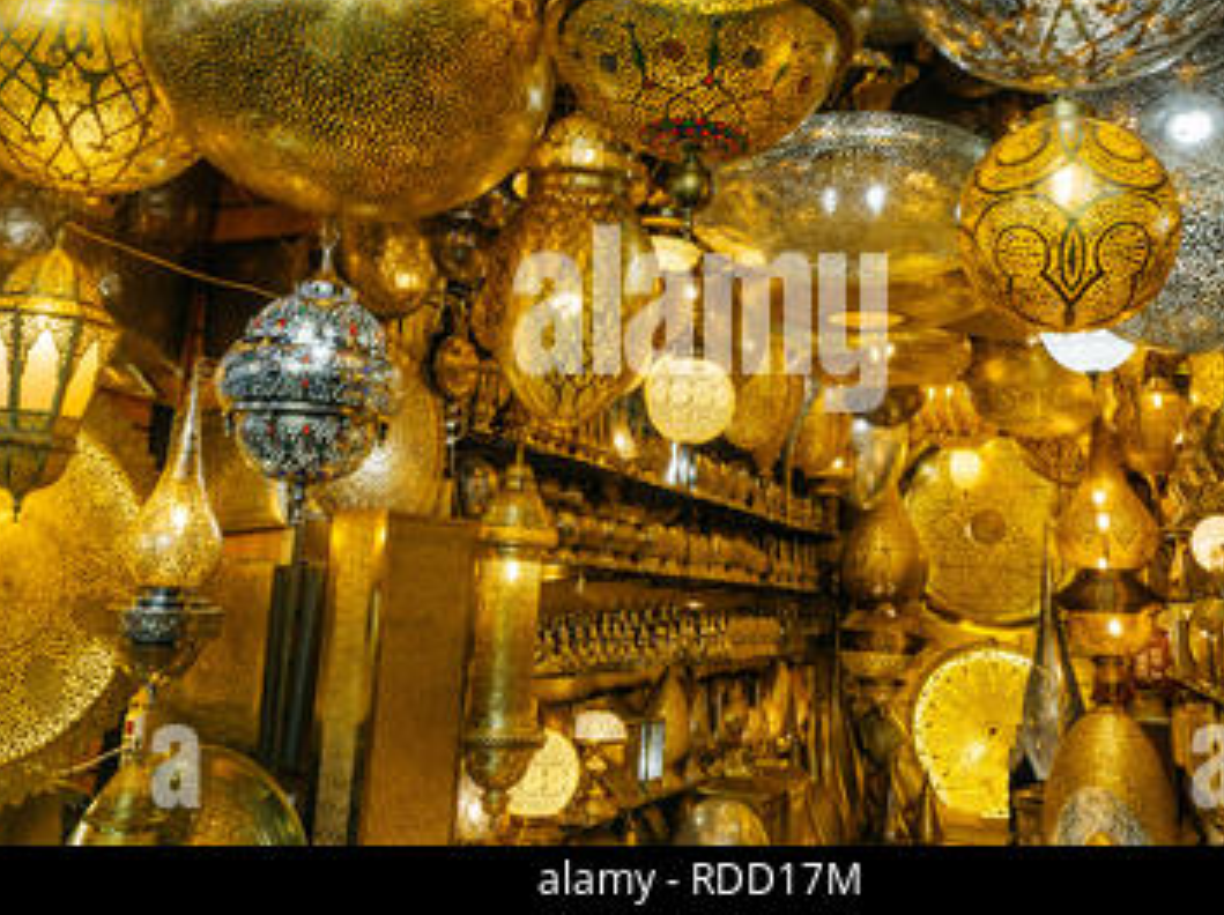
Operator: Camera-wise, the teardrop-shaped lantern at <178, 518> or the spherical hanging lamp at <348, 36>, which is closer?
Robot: The spherical hanging lamp
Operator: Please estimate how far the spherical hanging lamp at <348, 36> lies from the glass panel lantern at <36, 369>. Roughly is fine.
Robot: Approximately 0.8 metres
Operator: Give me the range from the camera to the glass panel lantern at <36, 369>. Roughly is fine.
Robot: Approximately 1.7 metres
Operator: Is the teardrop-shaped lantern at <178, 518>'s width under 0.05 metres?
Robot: No
